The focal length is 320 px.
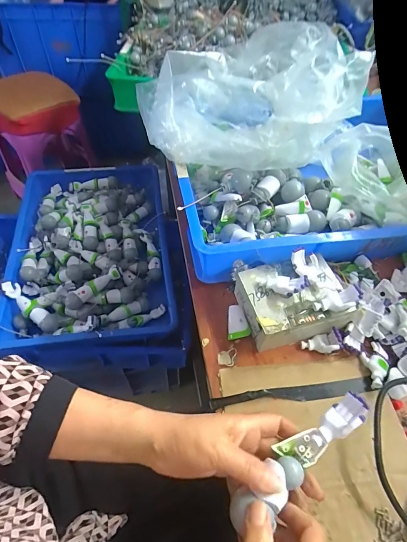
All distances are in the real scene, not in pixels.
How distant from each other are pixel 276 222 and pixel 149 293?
39.4 cm

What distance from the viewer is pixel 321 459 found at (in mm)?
337

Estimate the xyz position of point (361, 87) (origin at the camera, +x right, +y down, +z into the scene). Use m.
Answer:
(0.224, -0.262, 0.461)

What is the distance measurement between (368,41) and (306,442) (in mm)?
1119

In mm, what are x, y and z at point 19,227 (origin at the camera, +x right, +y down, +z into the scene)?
(-484, -114, 854)

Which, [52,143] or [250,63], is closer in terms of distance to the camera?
[250,63]

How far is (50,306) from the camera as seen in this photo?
0.714 metres

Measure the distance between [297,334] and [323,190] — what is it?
25.4 cm

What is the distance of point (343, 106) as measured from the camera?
17.48 inches

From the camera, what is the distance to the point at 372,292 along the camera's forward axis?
438 millimetres

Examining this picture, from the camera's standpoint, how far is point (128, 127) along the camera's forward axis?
4.851 ft

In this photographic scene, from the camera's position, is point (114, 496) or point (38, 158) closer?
point (114, 496)

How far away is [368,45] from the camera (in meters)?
0.959

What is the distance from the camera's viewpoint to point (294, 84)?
1.527 ft

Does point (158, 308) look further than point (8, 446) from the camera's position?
Yes

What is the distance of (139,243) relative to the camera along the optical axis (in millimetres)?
850

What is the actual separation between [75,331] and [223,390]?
0.420m

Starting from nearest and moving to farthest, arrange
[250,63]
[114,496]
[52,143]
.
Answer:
[114,496], [250,63], [52,143]

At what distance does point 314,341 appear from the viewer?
0.408 meters

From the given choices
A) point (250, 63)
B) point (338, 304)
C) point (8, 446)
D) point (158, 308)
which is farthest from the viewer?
point (158, 308)

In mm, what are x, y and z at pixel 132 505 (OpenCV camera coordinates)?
(-93, 307, 424)

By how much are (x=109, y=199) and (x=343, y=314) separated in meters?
0.707

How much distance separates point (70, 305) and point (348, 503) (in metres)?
0.592
